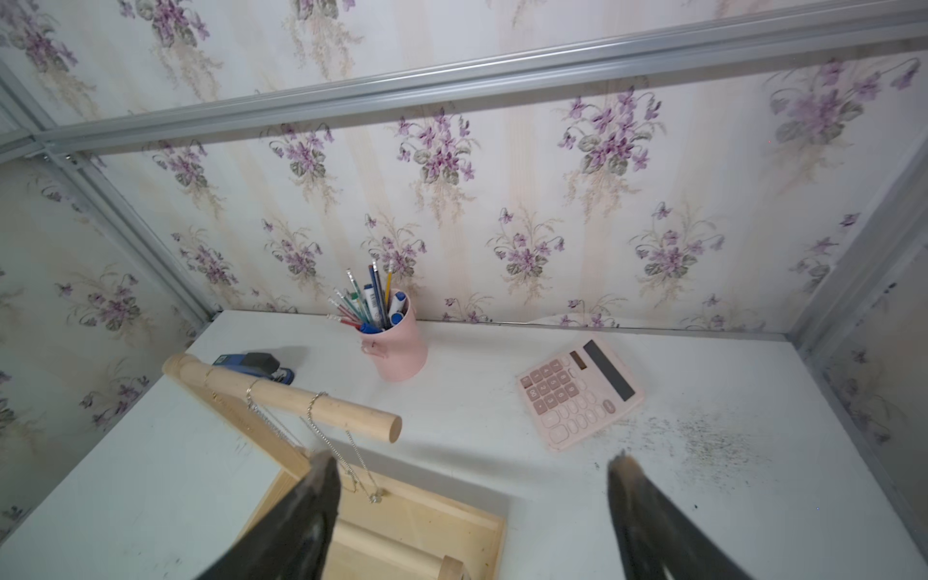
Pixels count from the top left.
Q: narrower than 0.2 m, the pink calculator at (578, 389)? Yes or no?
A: yes
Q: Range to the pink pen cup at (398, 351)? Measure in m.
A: approximately 0.507 m
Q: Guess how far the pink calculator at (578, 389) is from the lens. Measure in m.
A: approximately 0.466 m
